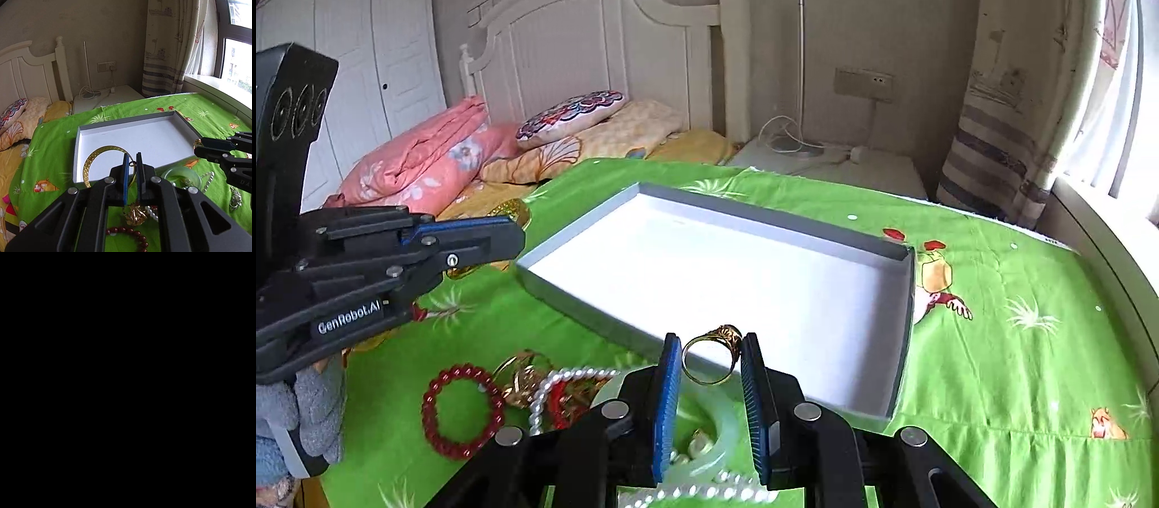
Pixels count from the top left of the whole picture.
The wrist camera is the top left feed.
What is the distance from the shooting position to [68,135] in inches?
12.63

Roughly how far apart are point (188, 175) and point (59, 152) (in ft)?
1.003

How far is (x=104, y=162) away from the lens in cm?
24.3

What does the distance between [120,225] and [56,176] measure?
6.67 inches

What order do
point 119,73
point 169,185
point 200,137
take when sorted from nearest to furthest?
1. point 169,185
2. point 200,137
3. point 119,73

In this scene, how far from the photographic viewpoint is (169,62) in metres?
0.735

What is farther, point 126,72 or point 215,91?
point 126,72

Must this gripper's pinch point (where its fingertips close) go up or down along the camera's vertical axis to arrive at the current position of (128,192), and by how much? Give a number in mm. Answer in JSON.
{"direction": "down", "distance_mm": 82}

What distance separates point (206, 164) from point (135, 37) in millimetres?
1117

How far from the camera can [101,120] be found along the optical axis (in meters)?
0.375

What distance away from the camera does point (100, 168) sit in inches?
9.11

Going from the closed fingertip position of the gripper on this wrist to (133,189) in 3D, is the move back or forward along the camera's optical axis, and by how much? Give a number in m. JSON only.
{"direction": "forward", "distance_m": 0.065}

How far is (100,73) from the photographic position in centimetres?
97.7

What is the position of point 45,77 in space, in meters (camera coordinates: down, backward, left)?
(-0.407, -0.774, 0.681)

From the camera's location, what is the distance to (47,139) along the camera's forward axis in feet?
1.021

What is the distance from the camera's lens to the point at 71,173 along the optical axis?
224mm

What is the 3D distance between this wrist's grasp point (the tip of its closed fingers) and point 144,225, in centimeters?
12.1

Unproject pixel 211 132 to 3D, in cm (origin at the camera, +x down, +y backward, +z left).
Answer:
(1.8, -29.9, -26.3)

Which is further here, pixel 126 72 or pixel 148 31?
pixel 126 72

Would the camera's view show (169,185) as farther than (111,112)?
No

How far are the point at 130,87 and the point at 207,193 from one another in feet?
3.383

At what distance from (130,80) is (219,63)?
854mm

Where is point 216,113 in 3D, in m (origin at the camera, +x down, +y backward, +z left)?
(-0.051, -0.383, -0.366)

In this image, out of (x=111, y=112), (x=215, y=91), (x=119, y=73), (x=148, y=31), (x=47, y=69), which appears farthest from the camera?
(x=119, y=73)

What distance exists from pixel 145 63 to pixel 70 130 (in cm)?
75.9

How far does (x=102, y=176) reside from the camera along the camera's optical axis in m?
0.216

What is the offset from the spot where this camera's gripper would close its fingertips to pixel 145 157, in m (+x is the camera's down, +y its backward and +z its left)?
(0.032, -0.121, -0.035)
